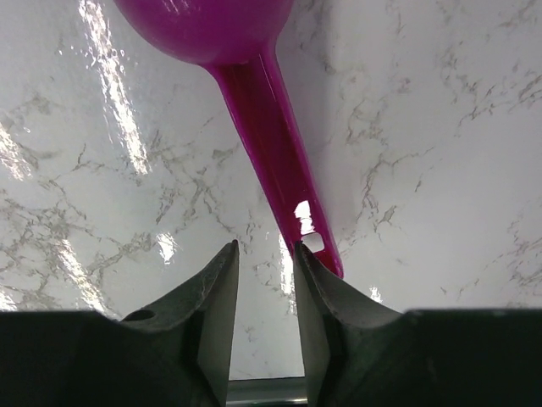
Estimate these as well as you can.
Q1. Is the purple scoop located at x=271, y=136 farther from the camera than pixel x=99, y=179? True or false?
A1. false

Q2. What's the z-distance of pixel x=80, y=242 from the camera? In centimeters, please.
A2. roughly 18.6 centimeters

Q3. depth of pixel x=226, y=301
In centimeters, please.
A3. roughly 9.6 centimeters

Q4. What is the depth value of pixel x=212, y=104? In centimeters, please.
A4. roughly 14.3 centimeters

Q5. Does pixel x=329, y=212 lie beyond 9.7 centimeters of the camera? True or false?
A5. true

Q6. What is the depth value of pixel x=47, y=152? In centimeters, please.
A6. roughly 15.3 centimeters

